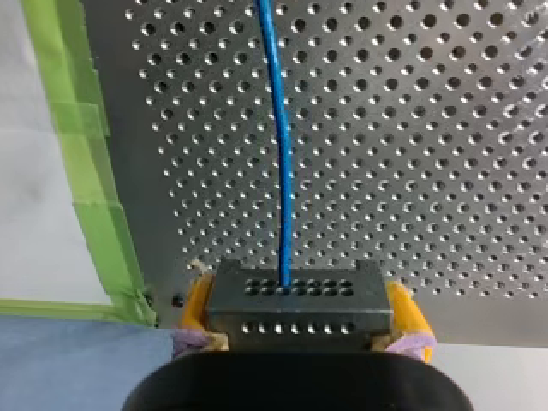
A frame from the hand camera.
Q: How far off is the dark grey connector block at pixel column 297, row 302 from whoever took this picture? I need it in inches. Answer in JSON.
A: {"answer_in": 4.6}
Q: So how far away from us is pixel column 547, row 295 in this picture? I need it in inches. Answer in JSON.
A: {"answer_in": 17.0}
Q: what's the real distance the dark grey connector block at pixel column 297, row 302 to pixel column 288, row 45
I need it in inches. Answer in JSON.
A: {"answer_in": 10.2}
